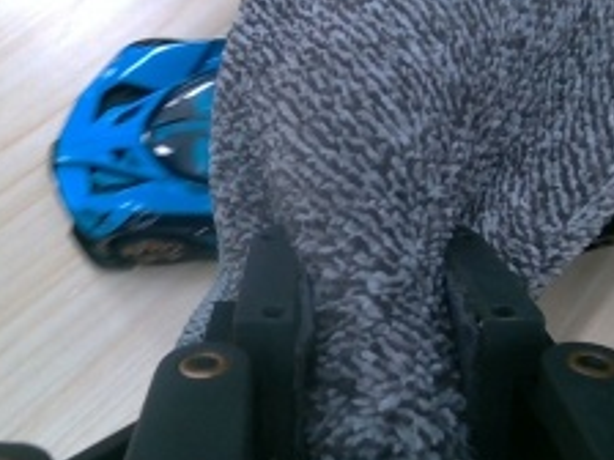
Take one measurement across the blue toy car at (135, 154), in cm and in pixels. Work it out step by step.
Physical span ≈ 6.8 cm
Opposite edges: (131, 265), (140, 43)
Span in pixels = √((140 − 131)² + (265 − 43)²) = 222 px
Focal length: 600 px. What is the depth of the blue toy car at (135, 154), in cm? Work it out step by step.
Depth = focal length × physical span / span in pixels = 600 × 6.8 / 222 = 18.4 cm
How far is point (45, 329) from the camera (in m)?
0.173
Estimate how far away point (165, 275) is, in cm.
17.8
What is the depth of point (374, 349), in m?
0.075
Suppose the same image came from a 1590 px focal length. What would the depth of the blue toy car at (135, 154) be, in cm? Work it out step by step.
Depth = focal length × physical span / span in pixels = 1590 × 6.8 / 222 = 48.7 cm
